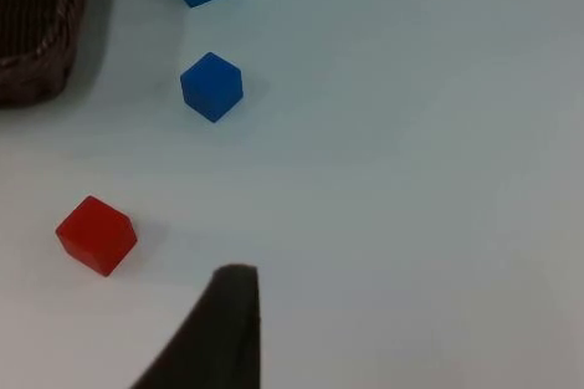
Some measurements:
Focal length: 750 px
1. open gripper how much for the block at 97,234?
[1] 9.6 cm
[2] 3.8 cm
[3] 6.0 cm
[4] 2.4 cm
2
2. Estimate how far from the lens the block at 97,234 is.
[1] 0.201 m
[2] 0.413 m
2
